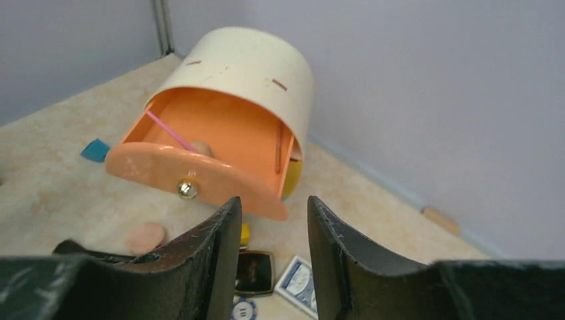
Q: Report the depth value at pixel (168, 37). Report lengths in metres. Tell me briefly.
A: It's 0.788 m away.
Q: Which one is farther, camera-wise: pixel (242, 147) or pixel (34, 53)? Tell me briefly.
A: It would be pixel (34, 53).
Q: Depth ordering question: pixel (187, 121) in front of pixel (58, 173) relative to the camera? Write 1 for yes and 0 for no.
A: 1
Q: Compute the depth of pixel (486, 251) in camera coordinates. Report lengths in metres. Tell me briefly.
A: I'd estimate 0.562 m.
Q: Camera distance of pixel (284, 242)? Report lengths in metres. Tell me briefly.
A: 0.494 m from the camera.
